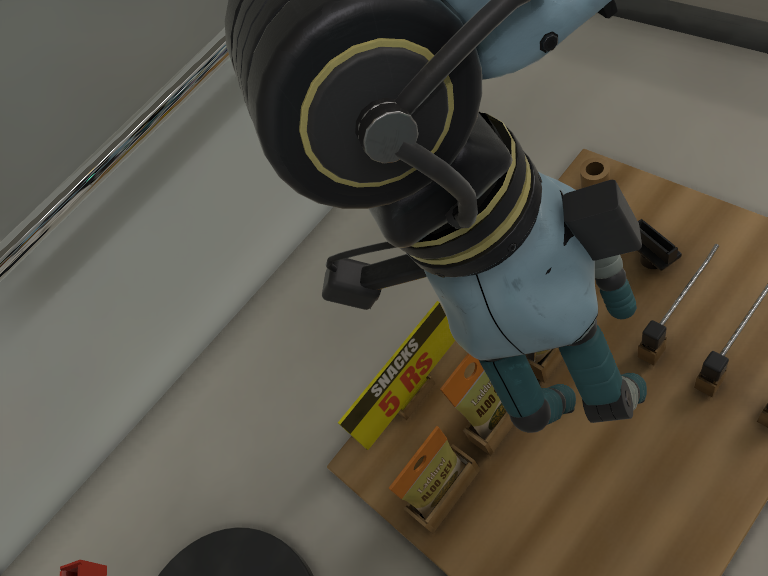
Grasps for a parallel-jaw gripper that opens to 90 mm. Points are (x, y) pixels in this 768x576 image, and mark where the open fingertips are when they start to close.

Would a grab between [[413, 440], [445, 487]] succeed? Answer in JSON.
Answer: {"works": true}

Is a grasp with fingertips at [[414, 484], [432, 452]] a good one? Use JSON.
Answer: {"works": false, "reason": "too_narrow"}

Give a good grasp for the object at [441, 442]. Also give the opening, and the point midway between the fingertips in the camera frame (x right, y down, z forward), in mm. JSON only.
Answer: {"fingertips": [[388, 515], [466, 429]], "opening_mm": 86, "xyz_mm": [33, 138, 487]}

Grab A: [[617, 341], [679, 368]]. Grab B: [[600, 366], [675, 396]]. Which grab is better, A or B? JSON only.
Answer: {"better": "A", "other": "misses"}

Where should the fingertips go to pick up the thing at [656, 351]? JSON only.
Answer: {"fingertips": [[631, 336], [674, 358]]}

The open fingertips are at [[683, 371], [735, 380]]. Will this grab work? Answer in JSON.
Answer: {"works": true}

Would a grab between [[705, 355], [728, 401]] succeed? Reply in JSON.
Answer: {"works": true}

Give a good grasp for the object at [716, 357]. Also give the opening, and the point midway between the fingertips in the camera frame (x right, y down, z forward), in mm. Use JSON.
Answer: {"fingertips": [[688, 366], [733, 392]], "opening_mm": 37, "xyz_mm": [261, 73, 519]}

